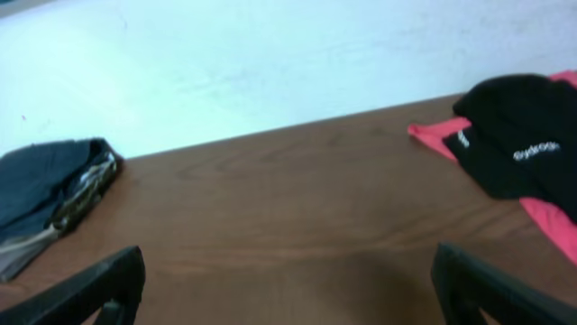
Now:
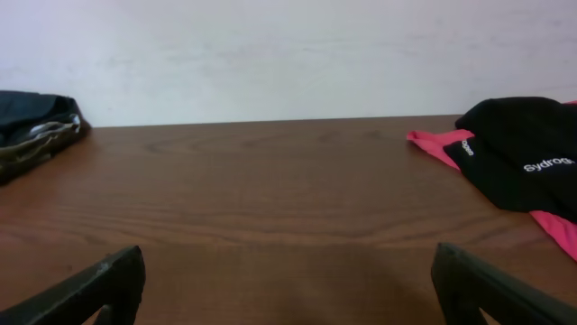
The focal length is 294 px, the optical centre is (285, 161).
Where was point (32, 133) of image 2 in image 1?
[82, 181]
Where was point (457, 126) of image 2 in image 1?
[455, 112]
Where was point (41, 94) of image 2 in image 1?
[76, 141]
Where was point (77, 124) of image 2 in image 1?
[113, 160]
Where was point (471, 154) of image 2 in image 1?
[467, 145]
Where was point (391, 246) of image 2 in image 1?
[402, 247]
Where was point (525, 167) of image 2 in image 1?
[514, 155]
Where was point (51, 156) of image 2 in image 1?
[101, 196]
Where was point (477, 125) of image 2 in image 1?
[471, 112]
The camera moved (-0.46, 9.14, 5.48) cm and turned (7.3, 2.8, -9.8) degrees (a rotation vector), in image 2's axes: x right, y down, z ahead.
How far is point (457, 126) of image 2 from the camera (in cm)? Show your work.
Match in image 1: (455, 112)
Lens distortion: small
Without the rotation = (455, 112) rotated by (-7.3, -2.8, 9.8) degrees = (438, 178)
Parallax in y = 178 − 126 = 52 px
Pixels from centre = 178 − 161 = 17 px
Depth = (focal length × move down − pixels from centre × move ahead) ÷ parallax = (294 × 9.14 − 17 × 5.48) ÷ 52 = (2687.16 − 93.16) ÷ 52 = 2594 ÷ 52 = 49.9 cm
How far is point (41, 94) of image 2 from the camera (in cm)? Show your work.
Match in image 1: (76, 141)
Lens distortion: small
Without the rotation = (76, 141) rotated by (-7.3, -2.8, 9.8) degrees = (59, 141)
Parallax in y = 141 − 94 = 47 px
Pixels from centre = 141 − 161 = -20 px
Depth = (focal length × move down − pixels from centre × move ahead) ÷ parallax = (294 × 9.14 − (-20) × 5.48) ÷ 47 = (2687.16 − (-109.6)) ÷ 47 = 2796.76 ÷ 47 = 59.5 cm
